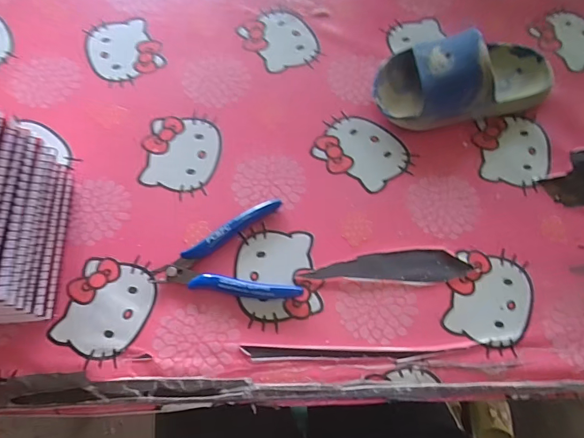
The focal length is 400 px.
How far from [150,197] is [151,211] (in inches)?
0.57

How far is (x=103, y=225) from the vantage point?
36.5cm

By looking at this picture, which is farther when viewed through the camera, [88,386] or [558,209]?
[558,209]

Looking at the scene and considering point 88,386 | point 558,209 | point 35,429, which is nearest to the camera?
point 88,386

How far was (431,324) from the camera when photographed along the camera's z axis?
12.79 inches

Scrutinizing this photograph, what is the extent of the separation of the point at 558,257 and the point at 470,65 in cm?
18.6

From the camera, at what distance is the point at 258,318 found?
0.331 metres

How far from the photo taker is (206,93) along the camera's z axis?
414mm

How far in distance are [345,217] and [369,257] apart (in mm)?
43

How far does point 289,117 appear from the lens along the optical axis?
404 millimetres

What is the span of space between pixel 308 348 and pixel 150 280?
144 millimetres

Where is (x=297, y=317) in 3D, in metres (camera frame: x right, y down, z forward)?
(0.005, 0.081, 0.330)

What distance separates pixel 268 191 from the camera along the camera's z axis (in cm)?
37.4

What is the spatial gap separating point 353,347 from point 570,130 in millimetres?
307

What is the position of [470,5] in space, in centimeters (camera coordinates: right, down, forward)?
(20.5, -24.5, 46.0)

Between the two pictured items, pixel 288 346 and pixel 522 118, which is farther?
pixel 522 118

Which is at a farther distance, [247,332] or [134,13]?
[134,13]

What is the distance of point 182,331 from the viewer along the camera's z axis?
1.074 feet

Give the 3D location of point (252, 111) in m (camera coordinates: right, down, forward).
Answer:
(-0.038, -0.107, 0.406)

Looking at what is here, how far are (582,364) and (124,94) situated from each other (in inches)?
18.91

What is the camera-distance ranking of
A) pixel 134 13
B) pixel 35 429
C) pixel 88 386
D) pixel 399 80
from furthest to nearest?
pixel 35 429 > pixel 134 13 > pixel 399 80 > pixel 88 386

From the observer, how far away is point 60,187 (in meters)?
0.358

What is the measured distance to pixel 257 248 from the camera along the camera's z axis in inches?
13.93
